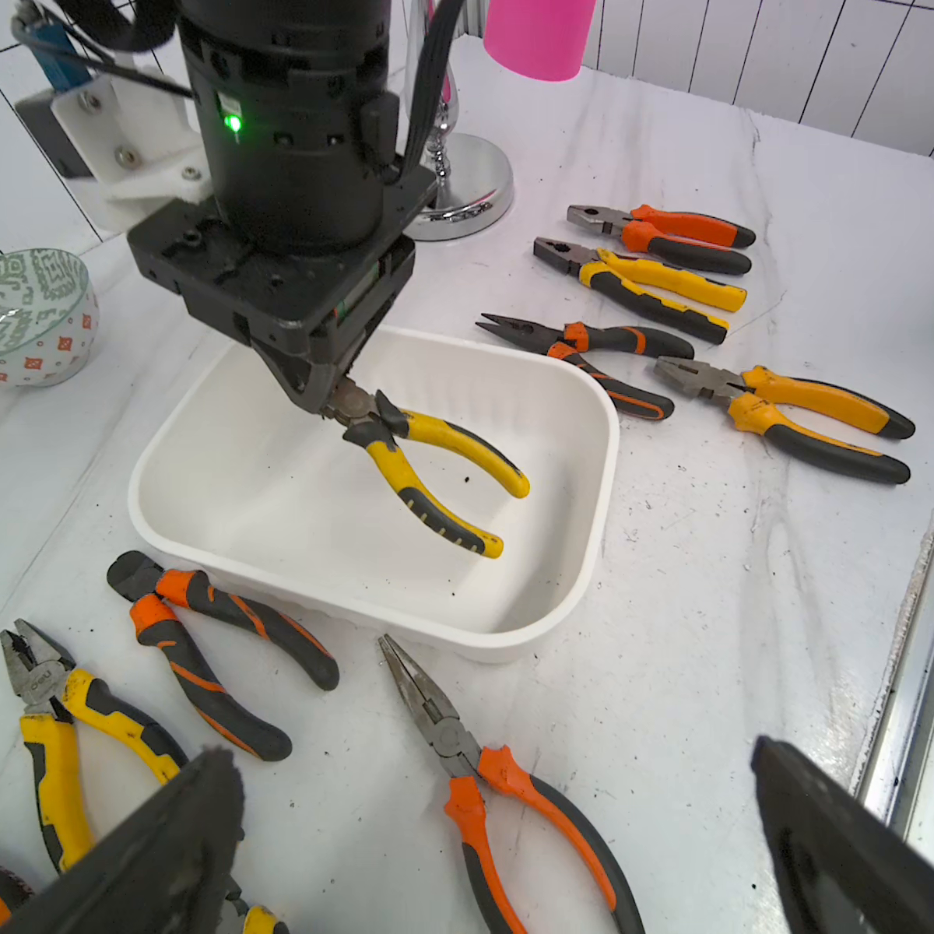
Q1. How far is the fingertip position from the storage box at x=593, y=519?
A1. ~160 mm

Q2. Left/right offset of the yellow-handled pliers at x=384, y=458 with respect to the end effector?
A2. Left: 43 mm

Q3. Tool tip moves 300 mm along its heading. Still short of the yellow-handled pliers at x=384, y=458 afterwards? Write 1 for yes and 0 for no.
A3. 0

